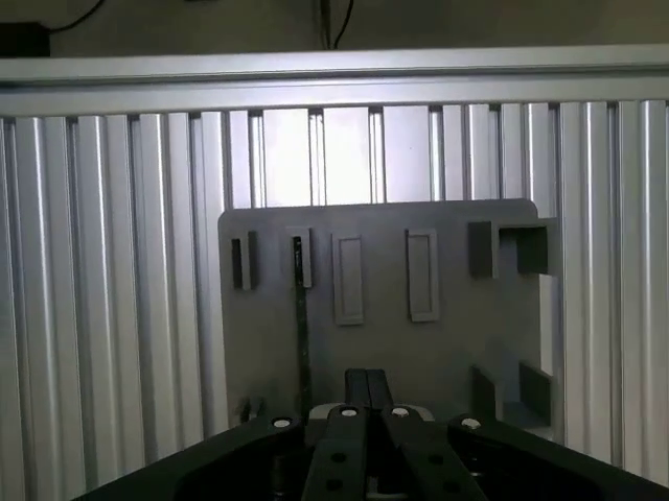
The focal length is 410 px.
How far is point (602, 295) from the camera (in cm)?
27.7
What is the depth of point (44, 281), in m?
0.266
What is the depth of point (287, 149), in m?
0.269
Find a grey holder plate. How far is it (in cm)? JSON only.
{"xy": [423, 289], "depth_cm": 26.0}
